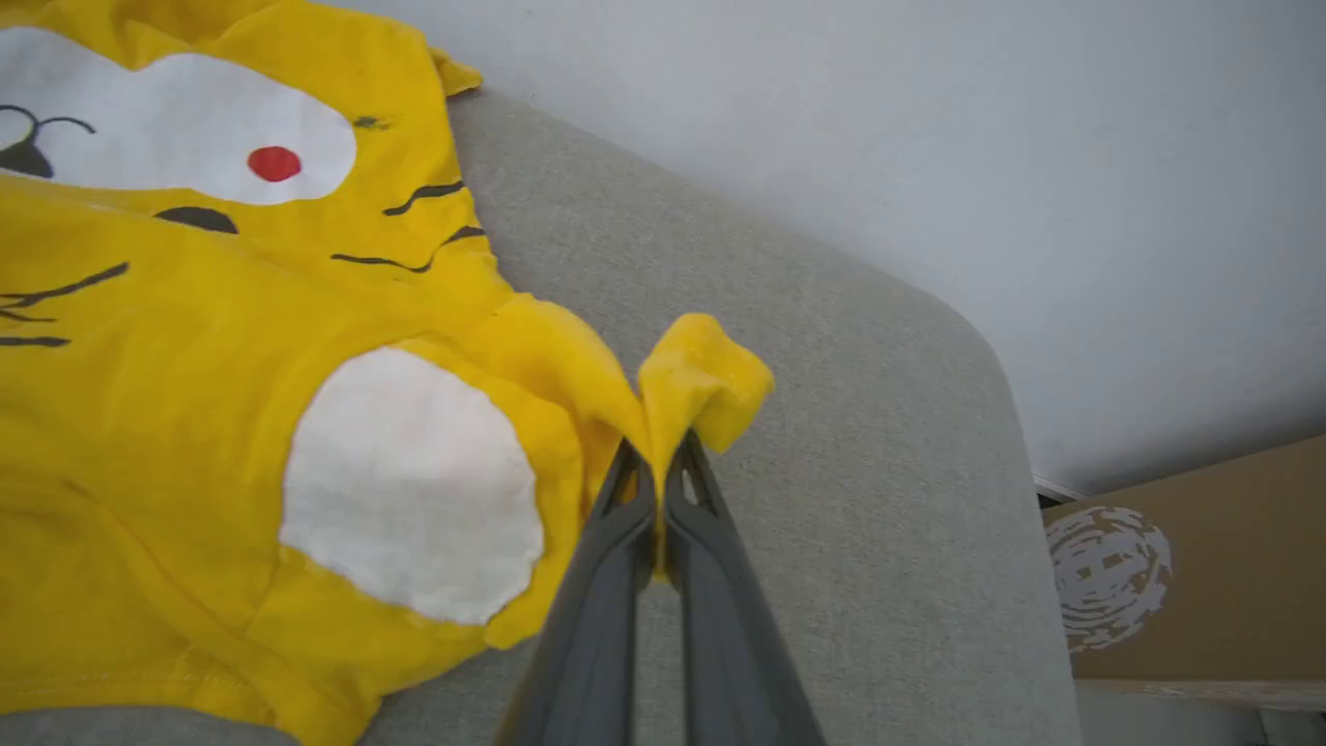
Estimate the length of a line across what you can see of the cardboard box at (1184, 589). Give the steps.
True size ≈ 26.6 cm
Edges: (1184, 474), (1184, 696)
Size in the image = 696 - 474 = 222 px
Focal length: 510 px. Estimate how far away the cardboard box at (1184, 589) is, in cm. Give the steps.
Distance from the camera = focal length × true size / size in the image = 510 × 26.6 / 222 = 61.1 cm
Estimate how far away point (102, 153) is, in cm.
18.8
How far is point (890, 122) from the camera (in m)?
0.396
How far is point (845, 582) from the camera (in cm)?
24.0
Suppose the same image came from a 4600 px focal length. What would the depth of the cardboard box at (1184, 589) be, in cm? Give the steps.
Distance from the camera = focal length × true size / size in the image = 4600 × 26.6 / 222 = 551.2 cm
